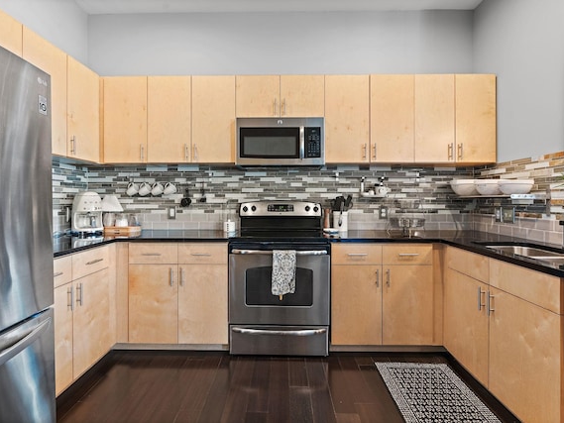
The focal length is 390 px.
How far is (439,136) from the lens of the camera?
3088 millimetres

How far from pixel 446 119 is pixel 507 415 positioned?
2.07 metres

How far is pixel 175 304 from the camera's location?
286 cm

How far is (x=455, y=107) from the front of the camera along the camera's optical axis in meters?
3.07

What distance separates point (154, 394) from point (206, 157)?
68.0 inches

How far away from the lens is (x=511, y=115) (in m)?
2.83

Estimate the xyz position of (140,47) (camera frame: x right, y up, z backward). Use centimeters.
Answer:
(-124, 144, -343)

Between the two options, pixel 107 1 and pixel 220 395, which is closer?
pixel 220 395

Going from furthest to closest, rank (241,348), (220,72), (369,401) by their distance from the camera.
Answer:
(220,72) → (241,348) → (369,401)

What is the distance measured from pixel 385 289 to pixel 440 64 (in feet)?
6.62

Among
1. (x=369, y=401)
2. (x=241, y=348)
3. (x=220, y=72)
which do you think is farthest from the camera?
(x=220, y=72)

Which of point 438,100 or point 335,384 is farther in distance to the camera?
point 438,100

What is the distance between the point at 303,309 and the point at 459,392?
1.09 metres

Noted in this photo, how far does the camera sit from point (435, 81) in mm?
3080

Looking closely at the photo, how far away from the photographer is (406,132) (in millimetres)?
3091

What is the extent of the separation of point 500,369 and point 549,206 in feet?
3.47

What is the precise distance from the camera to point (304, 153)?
305 centimetres

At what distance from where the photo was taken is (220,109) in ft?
10.2

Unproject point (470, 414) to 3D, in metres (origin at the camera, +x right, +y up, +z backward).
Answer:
(0.99, -1.06, -2.06)

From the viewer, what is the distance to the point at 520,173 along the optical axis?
8.89ft

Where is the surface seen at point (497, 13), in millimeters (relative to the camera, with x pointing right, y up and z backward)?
(1636, 1507, -2985)

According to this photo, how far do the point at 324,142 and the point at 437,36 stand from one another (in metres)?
1.43

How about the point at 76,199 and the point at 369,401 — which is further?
the point at 76,199
